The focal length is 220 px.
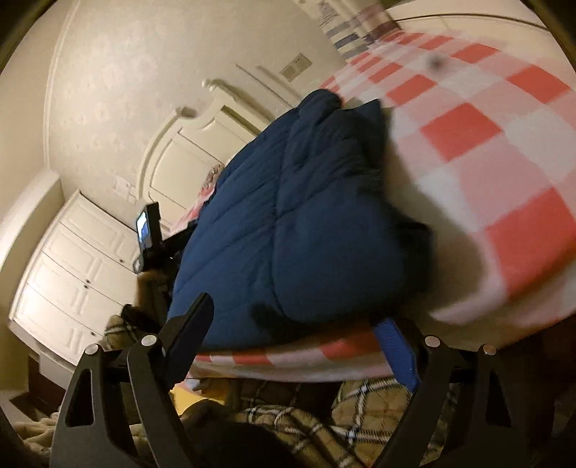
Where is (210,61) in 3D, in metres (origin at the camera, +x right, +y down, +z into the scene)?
(-0.449, -1.008, 0.907)

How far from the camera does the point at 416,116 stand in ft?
0.513

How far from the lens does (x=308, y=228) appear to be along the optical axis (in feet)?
0.398

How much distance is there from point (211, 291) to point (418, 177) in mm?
176

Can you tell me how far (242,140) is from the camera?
1283 millimetres

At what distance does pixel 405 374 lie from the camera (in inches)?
2.48

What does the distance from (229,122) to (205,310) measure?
1.347 meters

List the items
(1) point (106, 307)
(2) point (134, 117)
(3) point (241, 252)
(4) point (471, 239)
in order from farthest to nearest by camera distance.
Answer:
(1) point (106, 307), (2) point (134, 117), (3) point (241, 252), (4) point (471, 239)

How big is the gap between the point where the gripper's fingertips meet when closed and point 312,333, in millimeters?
27

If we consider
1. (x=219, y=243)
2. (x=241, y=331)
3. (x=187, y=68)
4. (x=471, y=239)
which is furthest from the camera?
(x=187, y=68)

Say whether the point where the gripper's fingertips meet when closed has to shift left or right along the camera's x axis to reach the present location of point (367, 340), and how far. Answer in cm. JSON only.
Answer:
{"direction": "right", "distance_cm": 4.2}

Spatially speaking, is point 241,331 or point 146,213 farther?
point 146,213

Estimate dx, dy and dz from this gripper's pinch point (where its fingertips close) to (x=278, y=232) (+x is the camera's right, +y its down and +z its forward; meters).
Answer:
(-0.008, -0.040, 0.011)

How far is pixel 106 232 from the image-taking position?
1836 mm

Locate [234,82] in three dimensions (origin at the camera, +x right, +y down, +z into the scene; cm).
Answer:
(-31.7, -89.7, 102.4)

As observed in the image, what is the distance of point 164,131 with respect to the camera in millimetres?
1197

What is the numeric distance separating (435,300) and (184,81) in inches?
59.70

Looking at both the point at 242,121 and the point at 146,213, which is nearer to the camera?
the point at 146,213

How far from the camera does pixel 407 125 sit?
0.528ft

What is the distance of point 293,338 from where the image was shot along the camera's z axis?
0.433ft

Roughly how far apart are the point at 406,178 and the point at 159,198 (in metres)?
1.985

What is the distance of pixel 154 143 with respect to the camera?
4.142 feet

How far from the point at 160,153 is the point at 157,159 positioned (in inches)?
2.85

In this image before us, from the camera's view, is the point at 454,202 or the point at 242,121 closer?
the point at 454,202

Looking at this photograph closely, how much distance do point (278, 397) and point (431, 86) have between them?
0.502 m

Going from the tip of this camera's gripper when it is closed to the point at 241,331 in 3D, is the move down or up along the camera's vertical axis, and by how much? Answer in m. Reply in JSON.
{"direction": "down", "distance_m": 0.026}

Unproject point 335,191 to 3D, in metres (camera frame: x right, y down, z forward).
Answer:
(0.026, -0.026, 0.122)
